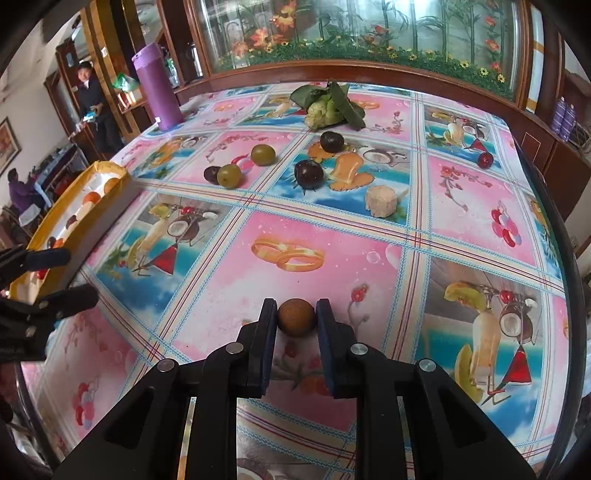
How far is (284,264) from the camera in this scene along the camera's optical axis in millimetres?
155

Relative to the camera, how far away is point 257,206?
0.19 meters

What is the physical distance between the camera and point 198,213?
0.655 feet

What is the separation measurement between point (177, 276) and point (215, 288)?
3.8 cm

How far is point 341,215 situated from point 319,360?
0.11 m

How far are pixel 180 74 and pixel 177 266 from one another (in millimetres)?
1667

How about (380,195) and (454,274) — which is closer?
(454,274)

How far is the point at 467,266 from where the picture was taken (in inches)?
5.15

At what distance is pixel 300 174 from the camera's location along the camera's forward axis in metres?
0.19

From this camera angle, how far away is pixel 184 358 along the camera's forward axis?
12.1cm

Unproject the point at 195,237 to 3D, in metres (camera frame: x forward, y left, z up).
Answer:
(0.181, 0.083, 0.008)

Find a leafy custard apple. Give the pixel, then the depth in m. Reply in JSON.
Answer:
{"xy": [329, 107], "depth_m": 0.250}

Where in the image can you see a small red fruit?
[485,159]

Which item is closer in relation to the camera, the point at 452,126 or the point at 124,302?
the point at 124,302

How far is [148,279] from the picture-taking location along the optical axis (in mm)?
163

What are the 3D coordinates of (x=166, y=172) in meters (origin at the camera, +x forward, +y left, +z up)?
(0.267, 0.175, 0.102)

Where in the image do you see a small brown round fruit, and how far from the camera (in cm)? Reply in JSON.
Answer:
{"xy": [297, 317], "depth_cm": 10.9}

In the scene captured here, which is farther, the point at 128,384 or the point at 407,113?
the point at 407,113

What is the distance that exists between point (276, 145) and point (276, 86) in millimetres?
249

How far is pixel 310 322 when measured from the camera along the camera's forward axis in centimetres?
11.2
